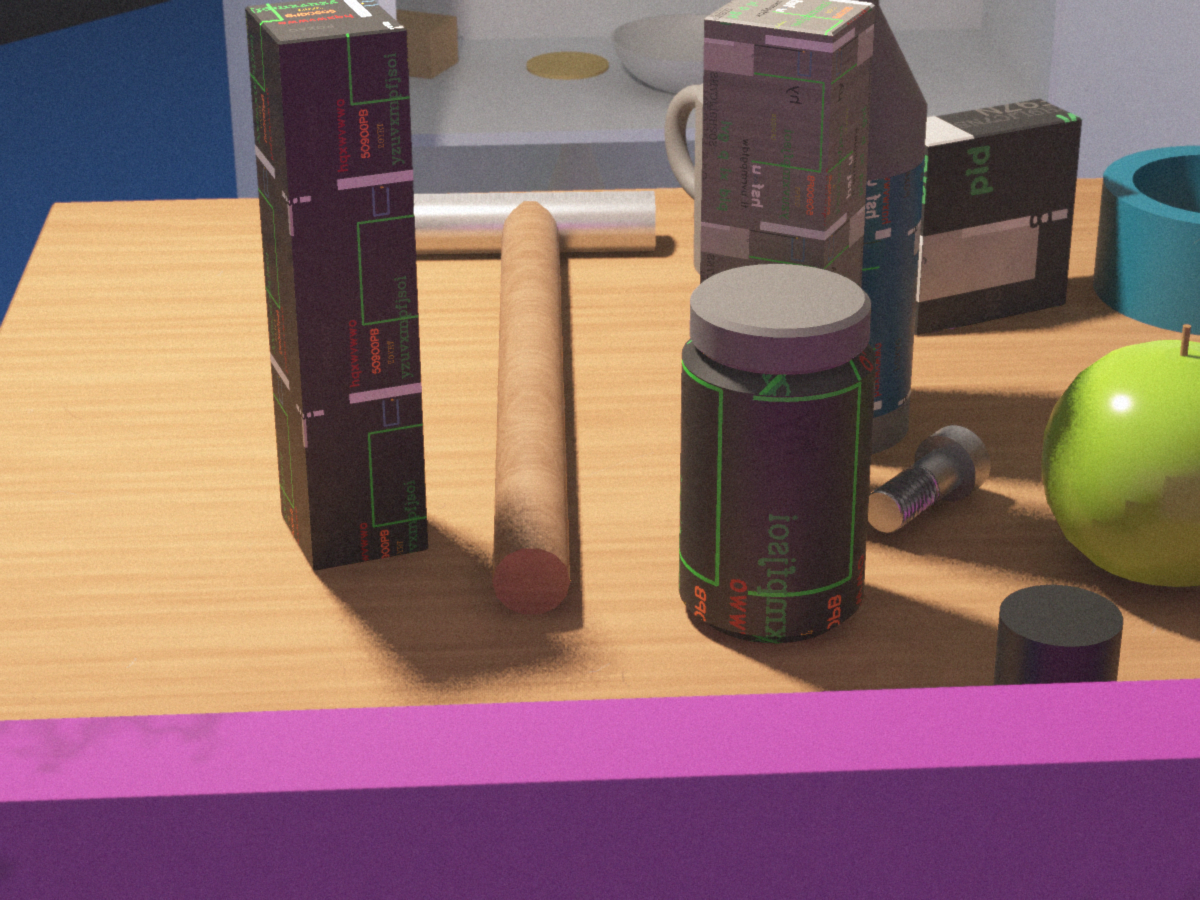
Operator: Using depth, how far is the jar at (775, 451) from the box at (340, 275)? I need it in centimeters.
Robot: 15.1 cm
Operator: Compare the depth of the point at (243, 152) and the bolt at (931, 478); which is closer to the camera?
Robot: the bolt at (931, 478)
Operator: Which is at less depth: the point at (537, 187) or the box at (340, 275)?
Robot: the box at (340, 275)
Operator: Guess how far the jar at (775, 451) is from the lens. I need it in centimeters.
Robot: 71.4 cm
